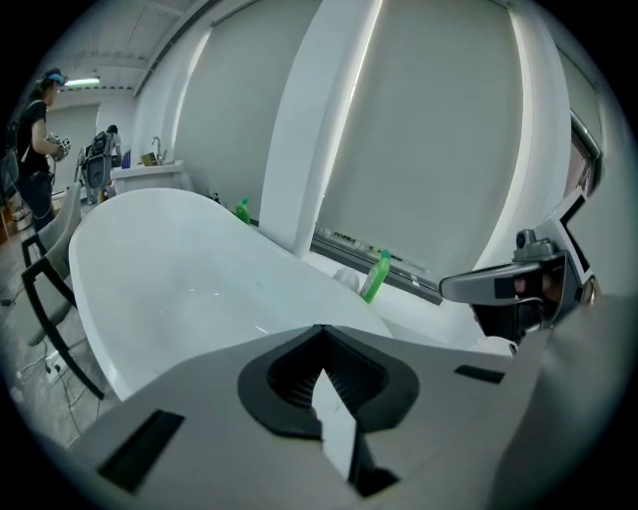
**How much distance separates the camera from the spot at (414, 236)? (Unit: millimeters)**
Around 568 mm.

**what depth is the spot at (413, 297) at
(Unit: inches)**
I'd say 28.5 in.

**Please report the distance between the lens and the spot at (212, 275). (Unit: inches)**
The depth is 26.6 in.

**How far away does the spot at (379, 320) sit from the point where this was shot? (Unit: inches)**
The spot at (379, 320) sits about 16.5 in away.

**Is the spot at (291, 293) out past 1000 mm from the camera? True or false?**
false

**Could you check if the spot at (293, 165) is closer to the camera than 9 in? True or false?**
false

